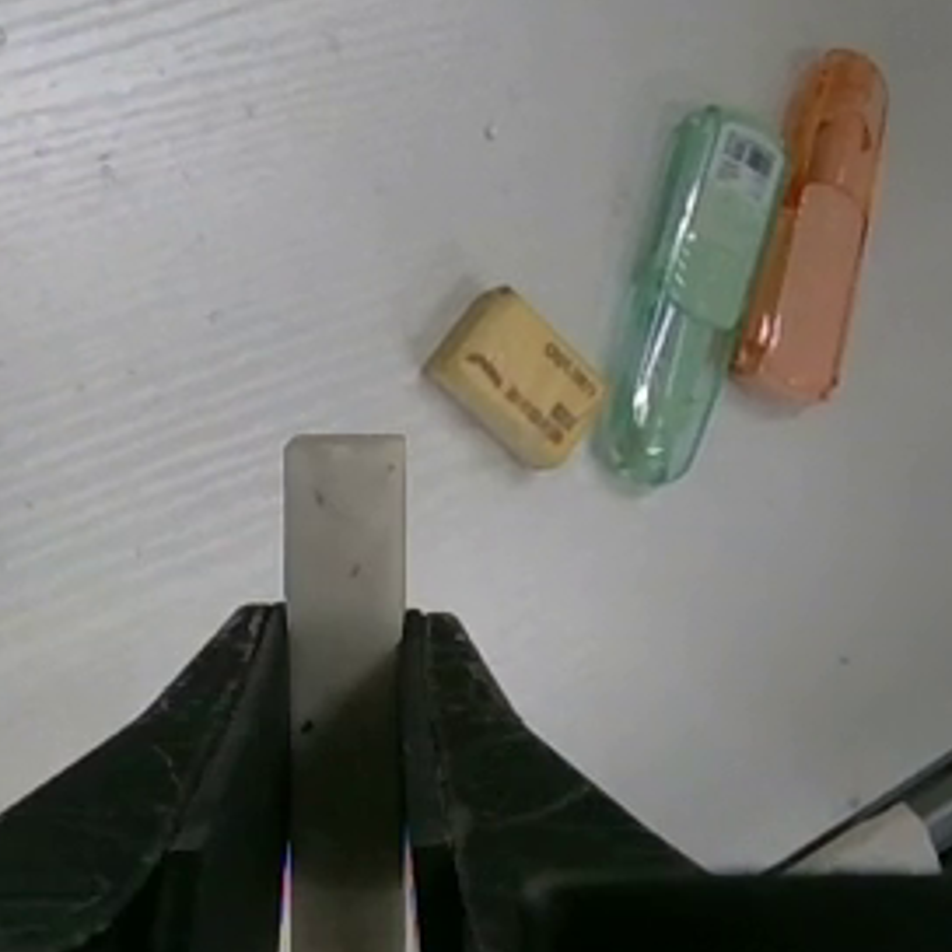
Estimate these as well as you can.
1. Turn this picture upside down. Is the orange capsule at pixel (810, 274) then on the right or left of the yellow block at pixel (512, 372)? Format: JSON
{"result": "left"}
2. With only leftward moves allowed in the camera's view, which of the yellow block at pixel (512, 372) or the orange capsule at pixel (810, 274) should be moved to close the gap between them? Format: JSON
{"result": "the orange capsule"}
